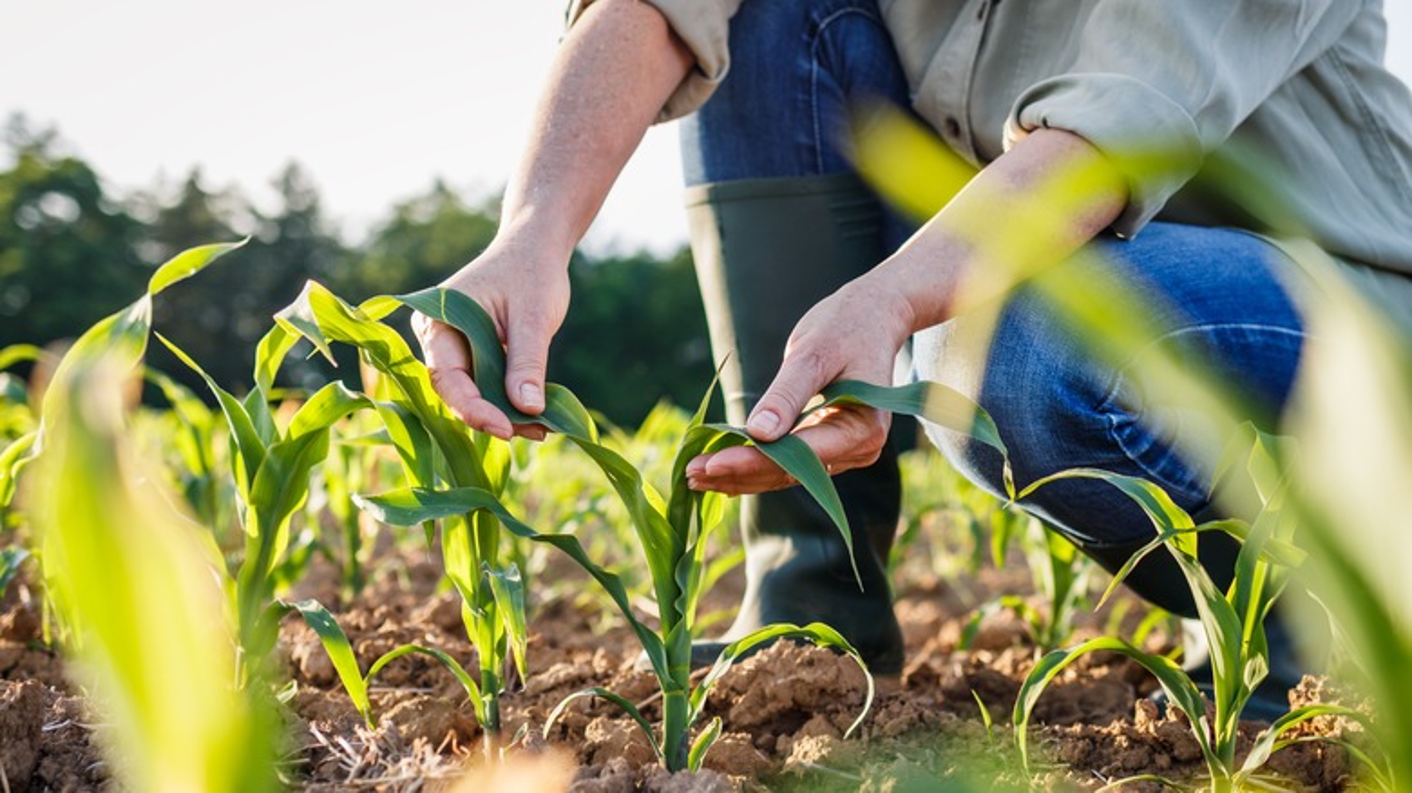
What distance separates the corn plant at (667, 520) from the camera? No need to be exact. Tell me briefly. Maybe 108 cm.
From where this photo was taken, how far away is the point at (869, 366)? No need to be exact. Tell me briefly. 108 cm or so.
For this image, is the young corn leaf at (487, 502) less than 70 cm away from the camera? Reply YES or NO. NO
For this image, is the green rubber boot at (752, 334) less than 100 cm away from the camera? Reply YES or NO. NO
